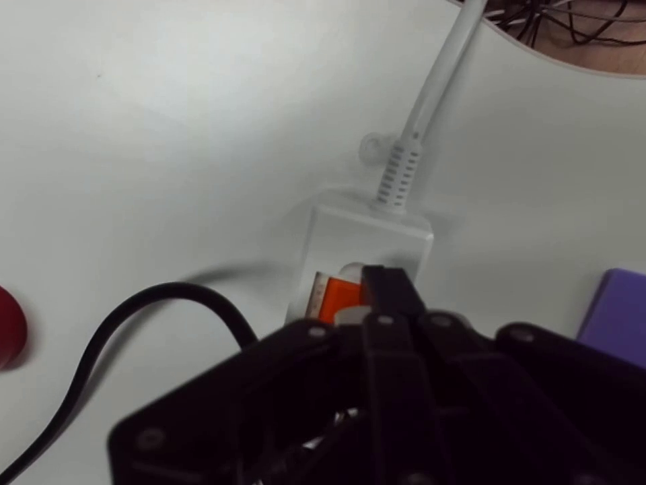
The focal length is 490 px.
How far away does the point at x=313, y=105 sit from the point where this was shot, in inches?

9 inches

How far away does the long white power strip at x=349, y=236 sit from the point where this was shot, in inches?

8 inches

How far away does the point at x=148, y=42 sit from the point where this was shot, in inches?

9 inches

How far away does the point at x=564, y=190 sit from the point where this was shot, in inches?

9 inches

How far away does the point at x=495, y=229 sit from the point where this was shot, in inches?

9 inches

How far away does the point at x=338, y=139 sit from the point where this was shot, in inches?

9 inches

